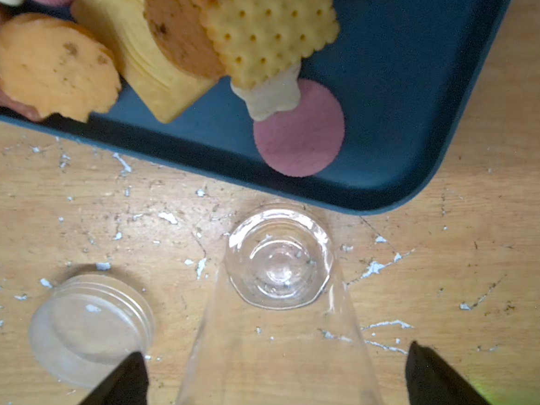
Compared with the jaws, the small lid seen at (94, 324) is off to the left.
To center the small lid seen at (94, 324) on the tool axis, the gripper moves 11.1 cm to the left and 6.5 cm down.
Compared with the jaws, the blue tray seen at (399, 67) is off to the right.
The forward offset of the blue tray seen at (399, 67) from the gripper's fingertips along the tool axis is 8.6 cm.
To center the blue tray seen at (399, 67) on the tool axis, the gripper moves 5.5 cm to the right and 7.1 cm up.
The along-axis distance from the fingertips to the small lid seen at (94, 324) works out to 7.1 cm.
